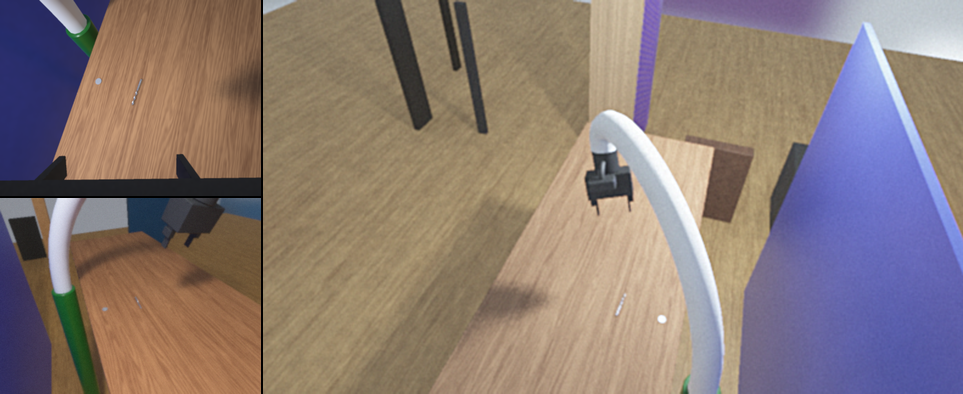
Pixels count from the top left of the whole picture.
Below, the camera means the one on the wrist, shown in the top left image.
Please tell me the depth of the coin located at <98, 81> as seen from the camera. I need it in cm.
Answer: around 38.4 cm
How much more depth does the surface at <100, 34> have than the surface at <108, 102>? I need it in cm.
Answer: around 6.8 cm
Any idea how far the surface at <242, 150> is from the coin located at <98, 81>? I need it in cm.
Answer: around 36.2 cm
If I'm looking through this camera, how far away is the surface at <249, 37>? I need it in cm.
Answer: around 32.1 cm
